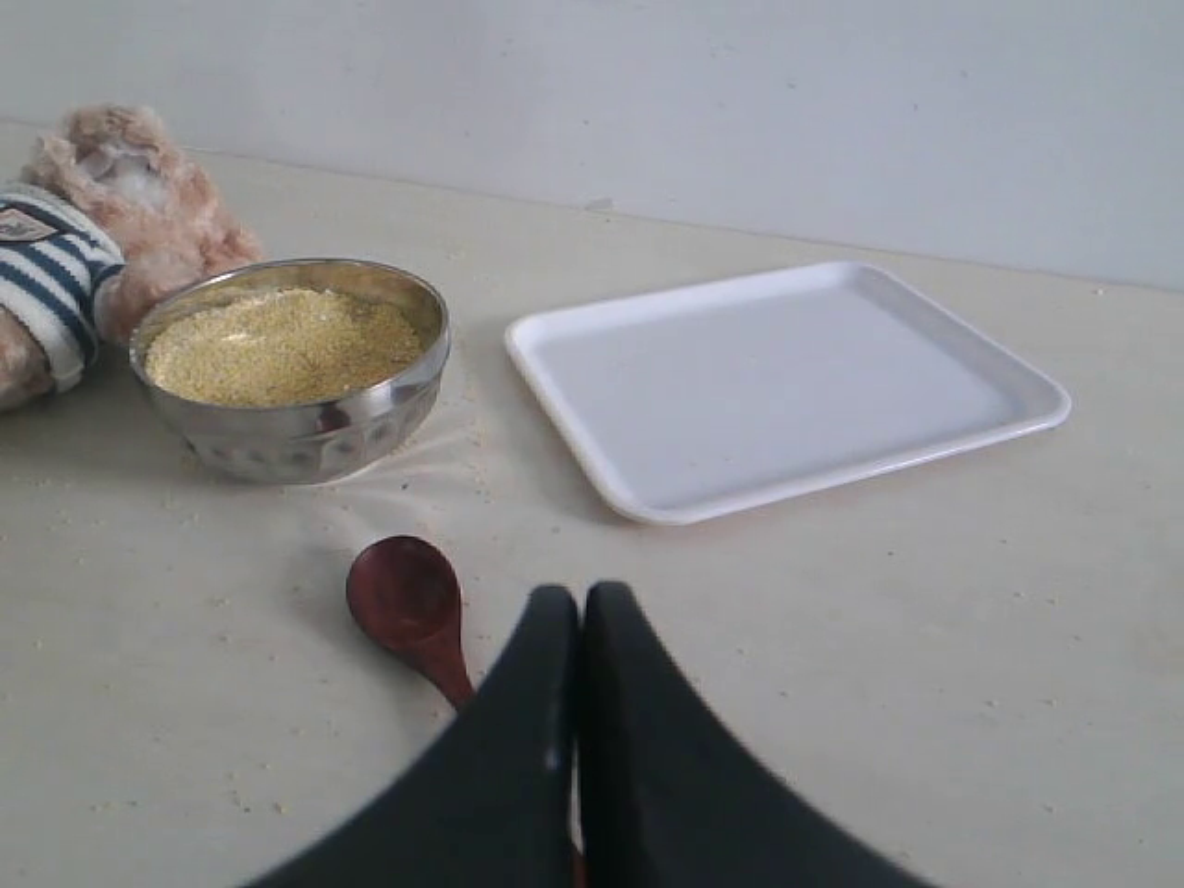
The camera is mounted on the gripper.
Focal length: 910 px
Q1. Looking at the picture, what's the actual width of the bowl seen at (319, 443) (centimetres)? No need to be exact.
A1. ~13cm

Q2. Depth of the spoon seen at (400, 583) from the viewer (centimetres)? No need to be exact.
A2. ~36cm

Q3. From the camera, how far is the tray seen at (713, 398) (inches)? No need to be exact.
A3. ~19in

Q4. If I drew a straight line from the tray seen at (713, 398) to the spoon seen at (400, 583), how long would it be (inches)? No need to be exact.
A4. ~8in

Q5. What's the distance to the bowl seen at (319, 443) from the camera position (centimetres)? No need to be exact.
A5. ~37cm

